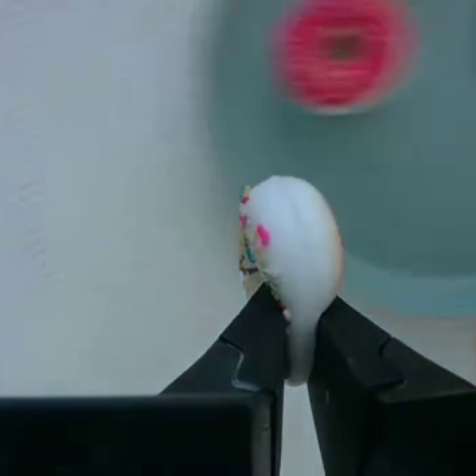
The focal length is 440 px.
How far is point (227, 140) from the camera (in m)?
0.200
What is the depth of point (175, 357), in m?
0.215
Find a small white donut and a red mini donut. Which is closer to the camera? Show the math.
Small white donut: at (291, 252), depth ≈ 9.3 cm
Red mini donut: at (344, 50), depth ≈ 16.8 cm
Depths: 9.3 < 16.8
Closer to the camera: small white donut
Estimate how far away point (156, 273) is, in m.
0.215
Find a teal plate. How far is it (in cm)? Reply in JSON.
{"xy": [463, 194], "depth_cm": 17.6}
